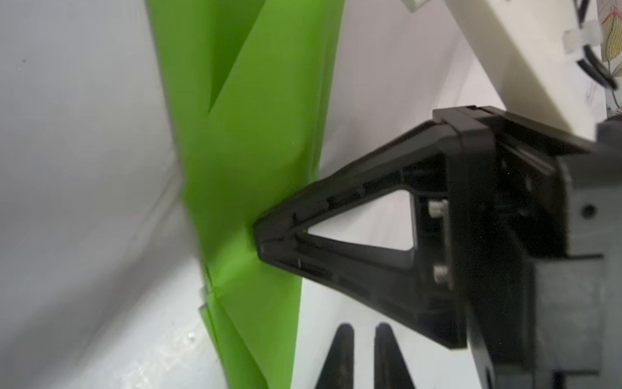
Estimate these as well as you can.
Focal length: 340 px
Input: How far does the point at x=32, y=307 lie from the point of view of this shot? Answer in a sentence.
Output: The range from the camera to the point at x=32, y=307 is 10.7 cm.
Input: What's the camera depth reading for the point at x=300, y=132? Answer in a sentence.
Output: Looking through the camera, the point at x=300, y=132 is about 13.7 cm away.
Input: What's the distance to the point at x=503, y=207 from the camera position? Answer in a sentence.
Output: The distance from the camera to the point at x=503, y=207 comes out to 8.9 cm.
